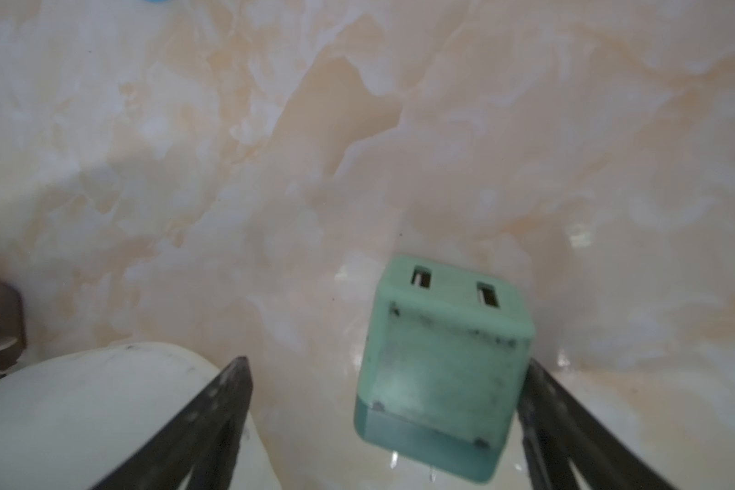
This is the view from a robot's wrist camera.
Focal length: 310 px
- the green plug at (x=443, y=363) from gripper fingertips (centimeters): 2.9
